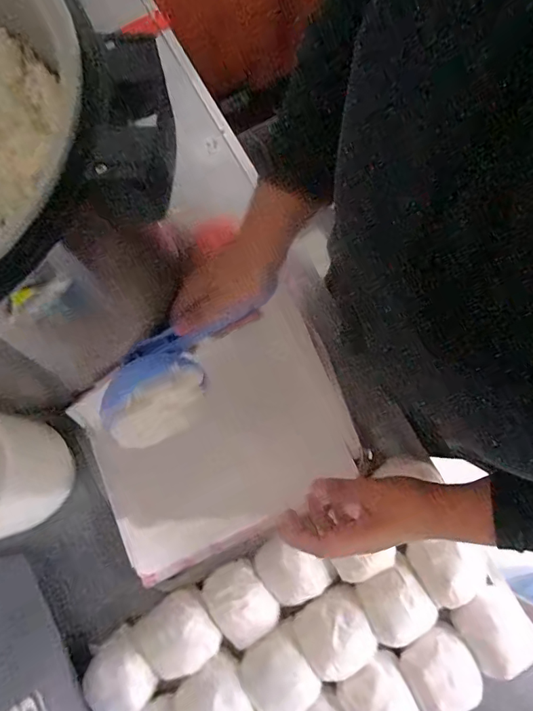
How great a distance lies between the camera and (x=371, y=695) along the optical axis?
0.476 meters

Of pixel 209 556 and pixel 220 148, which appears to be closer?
pixel 209 556

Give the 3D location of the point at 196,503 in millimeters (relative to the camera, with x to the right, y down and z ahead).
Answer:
(-83, 175, 546)

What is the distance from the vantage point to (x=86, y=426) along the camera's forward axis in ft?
1.876

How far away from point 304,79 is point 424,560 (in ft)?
3.056

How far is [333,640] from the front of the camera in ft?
1.561

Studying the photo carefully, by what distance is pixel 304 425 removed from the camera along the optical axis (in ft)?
1.852

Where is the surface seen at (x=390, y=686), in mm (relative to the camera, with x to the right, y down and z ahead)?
(130, 346, 481)

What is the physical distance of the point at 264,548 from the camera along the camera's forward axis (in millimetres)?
524

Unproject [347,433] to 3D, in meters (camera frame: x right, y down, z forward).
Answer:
(0.098, 0.094, 0.557)

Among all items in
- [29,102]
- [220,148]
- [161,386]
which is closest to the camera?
[161,386]

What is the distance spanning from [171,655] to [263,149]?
0.954 metres

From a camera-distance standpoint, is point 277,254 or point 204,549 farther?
point 204,549

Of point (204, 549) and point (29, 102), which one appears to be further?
point (204, 549)

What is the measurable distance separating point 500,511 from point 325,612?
234mm

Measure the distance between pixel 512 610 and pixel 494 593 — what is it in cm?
2.3

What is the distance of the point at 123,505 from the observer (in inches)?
21.79

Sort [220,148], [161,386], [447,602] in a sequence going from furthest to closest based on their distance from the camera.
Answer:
[220,148] → [447,602] → [161,386]

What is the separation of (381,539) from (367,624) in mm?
159

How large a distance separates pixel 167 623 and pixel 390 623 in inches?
9.38

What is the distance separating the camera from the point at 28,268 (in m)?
0.309

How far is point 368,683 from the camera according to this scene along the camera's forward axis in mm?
481

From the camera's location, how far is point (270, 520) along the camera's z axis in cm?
53.7
